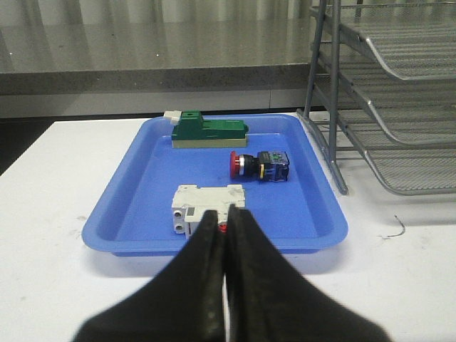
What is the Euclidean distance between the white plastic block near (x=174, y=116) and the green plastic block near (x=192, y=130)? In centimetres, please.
approx. 3.7 centimetres

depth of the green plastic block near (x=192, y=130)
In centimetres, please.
approx. 54.7 centimetres

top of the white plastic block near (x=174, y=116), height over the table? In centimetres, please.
approx. 5.3 centimetres

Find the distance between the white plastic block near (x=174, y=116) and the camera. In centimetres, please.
approx. 54.8 centimetres

